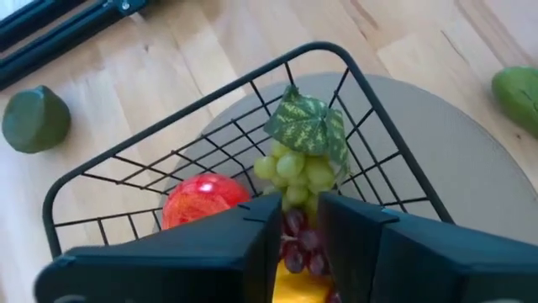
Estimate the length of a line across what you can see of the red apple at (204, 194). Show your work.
Physical span ≈ 6.8 cm
Edge pixels: (163, 208), (239, 183)
Span in the image = sqrt((239 - 163)^2 + (208 - 183)^2) = 80 px
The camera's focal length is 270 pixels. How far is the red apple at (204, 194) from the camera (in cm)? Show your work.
Distance = focal length * physical span / span in the image = 270 * 6.8 / 80 = 22.9 cm
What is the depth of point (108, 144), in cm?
32.9
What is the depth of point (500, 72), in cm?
23.3
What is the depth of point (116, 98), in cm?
33.8
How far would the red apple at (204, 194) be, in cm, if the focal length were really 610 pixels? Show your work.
Distance = focal length * physical span / span in the image = 610 * 6.8 / 80 = 51.9 cm
